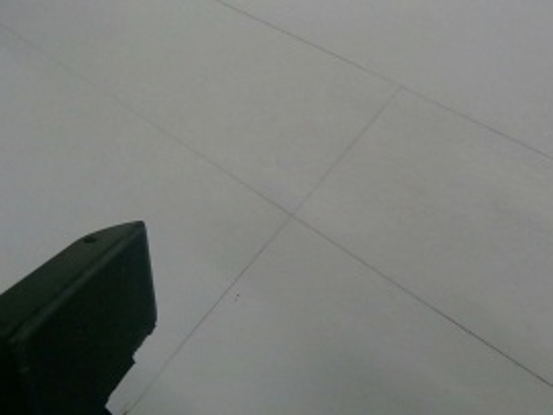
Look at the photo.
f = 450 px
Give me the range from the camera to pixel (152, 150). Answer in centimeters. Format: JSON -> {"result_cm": 24.7}
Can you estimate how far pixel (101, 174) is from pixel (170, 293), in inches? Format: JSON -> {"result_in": 3.2}
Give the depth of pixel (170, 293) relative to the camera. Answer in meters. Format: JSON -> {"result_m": 0.206}
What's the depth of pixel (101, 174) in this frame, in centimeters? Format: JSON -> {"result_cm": 24.6}
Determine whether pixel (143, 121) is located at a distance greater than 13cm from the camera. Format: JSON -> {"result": true}
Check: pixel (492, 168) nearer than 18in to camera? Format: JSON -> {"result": true}
